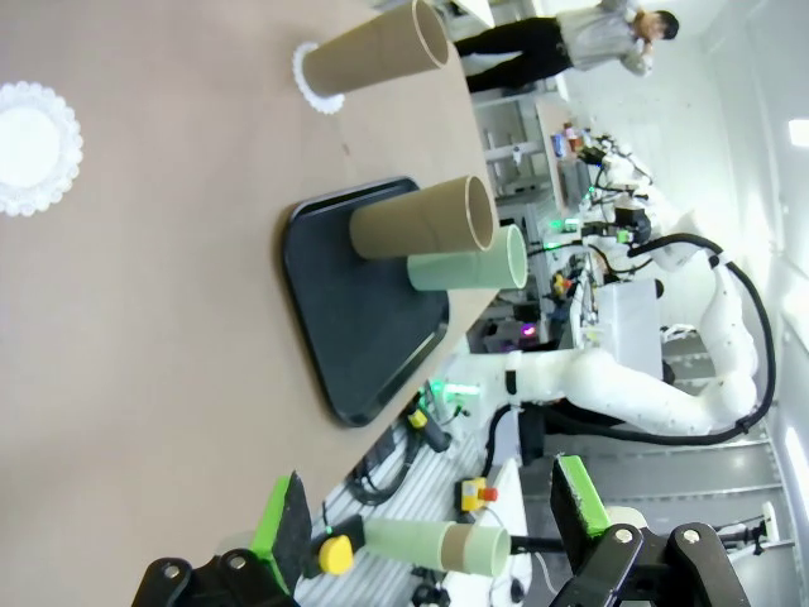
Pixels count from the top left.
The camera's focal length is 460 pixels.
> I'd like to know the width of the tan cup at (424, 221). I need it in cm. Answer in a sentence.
To fit around the tan cup at (424, 221), the fingers should spread 7.0 cm.
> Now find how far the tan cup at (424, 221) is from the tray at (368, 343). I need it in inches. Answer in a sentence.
Going straight from the tray at (368, 343) to the tan cup at (424, 221) covers 6.7 in.
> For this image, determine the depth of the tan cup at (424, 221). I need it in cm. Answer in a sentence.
From the viewpoint of this photo, the tan cup at (424, 221) is 49.2 cm away.
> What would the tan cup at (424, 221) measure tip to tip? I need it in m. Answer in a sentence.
The physical length of the tan cup at (424, 221) comes to roughly 0.172 m.
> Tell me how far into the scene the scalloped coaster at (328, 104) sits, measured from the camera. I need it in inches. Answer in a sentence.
The distance between the lens and the scalloped coaster at (328, 104) is 20.9 in.
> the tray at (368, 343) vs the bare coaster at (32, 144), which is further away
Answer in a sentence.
Between the tray at (368, 343) and the bare coaster at (32, 144), the one lying at greater depth is the tray.
